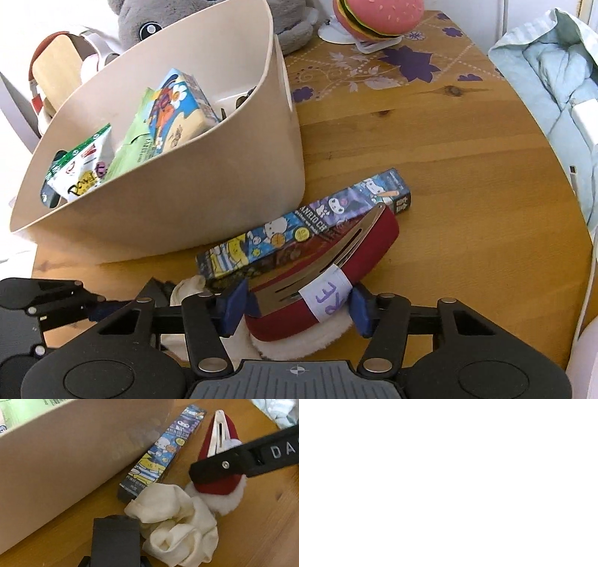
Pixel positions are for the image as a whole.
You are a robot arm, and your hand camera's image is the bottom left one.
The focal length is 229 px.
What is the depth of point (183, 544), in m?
0.159
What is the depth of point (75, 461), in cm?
13.9
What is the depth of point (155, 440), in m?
0.210
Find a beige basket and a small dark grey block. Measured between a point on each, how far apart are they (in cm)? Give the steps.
Beige basket: at (43, 478), depth: about 12.8 cm
Small dark grey block: at (116, 548), depth: about 13.3 cm
Difference across the image: about 6.0 cm
Depth difference = 13.3 - 12.8 = 0.5 cm
Distance = sqrt(difference across the image^2 + depth difference^2) = sqrt(6.0^2 + 0.5^2) = 6.0 cm
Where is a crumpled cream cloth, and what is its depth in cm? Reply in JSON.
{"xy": [177, 527], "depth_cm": 15.9}
